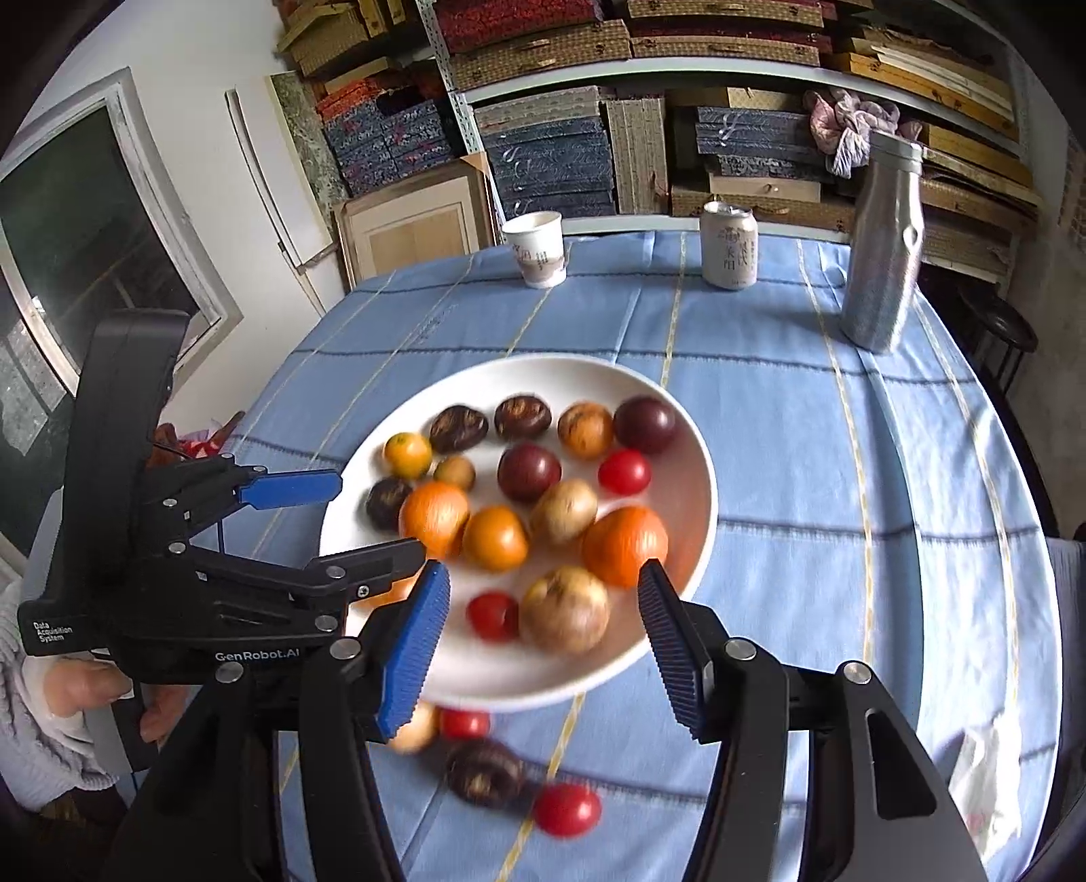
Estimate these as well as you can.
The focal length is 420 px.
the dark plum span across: 1.6 inches
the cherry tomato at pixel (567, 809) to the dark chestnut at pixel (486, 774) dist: 1.6 inches
